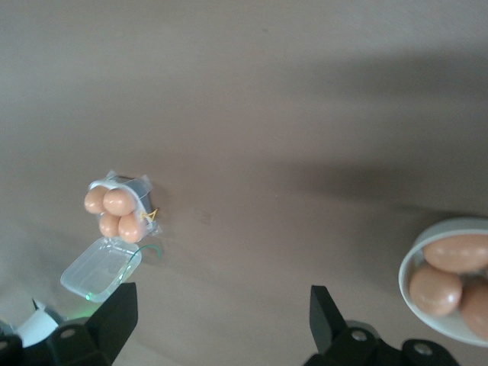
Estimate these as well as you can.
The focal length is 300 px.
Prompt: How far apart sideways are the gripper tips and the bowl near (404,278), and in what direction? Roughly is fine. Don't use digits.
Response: right by seven inches

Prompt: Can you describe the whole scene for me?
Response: A plain greyish-brown surface holds a small open clear plastic container with brown eggs on the left and a white bowl with more brown eggs at the right edge. Black gripper parts reach in from the bottom of the picture. Soft shadows fall across the surface on the right.

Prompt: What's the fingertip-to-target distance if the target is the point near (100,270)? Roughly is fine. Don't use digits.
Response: fifteen inches

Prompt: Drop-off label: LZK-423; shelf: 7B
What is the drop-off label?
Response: The drop-off label is LZK-423.

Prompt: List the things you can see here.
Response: Brown eggs, a clear plastic container, a white bowl and black gripper parts.

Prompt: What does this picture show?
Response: It shows brown eggs in a clear plastic carton and in a white bowl on a plain surface, with black gripper parts at the bottom.

